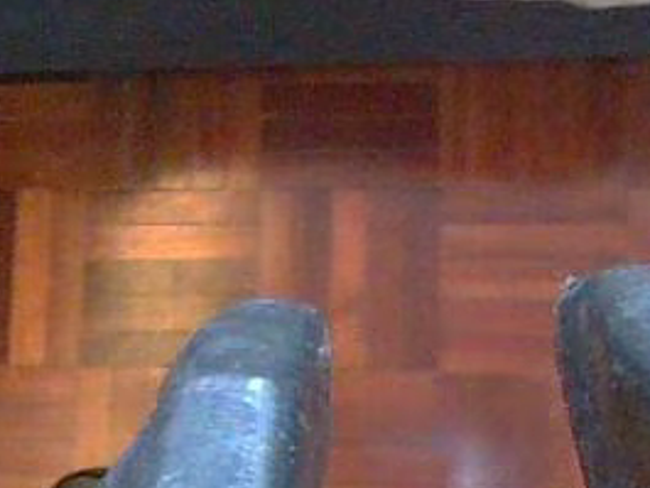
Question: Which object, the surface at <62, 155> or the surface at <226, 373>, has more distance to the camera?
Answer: The surface at <62, 155>

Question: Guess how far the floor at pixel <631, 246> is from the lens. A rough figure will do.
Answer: About 69 cm

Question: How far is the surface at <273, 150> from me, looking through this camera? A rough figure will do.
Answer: About 73 cm

